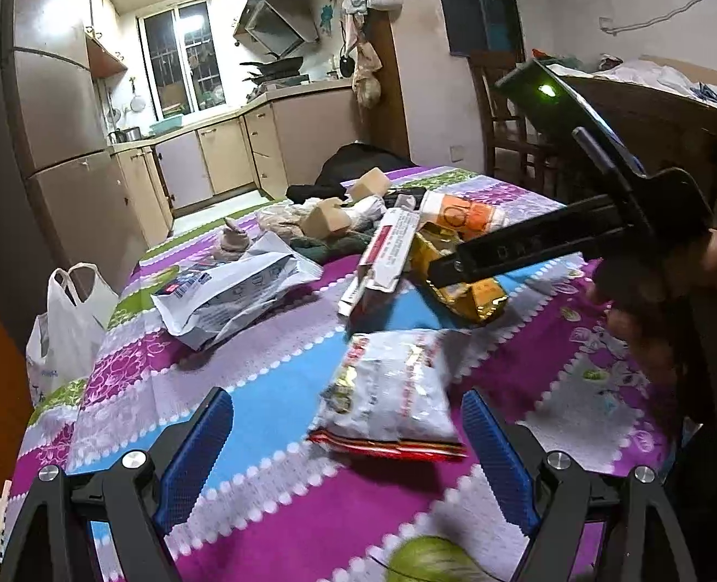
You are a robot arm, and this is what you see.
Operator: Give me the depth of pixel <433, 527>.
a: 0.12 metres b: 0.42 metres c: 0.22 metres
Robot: a
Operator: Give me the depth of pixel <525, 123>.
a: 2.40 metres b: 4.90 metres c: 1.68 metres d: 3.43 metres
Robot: c
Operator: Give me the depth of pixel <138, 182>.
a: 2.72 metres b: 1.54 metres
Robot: b
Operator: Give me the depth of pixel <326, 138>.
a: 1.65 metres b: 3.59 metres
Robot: a
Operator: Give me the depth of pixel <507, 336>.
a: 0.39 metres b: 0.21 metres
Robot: b
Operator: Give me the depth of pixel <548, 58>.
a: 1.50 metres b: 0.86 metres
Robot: a
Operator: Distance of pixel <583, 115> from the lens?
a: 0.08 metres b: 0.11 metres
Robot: b
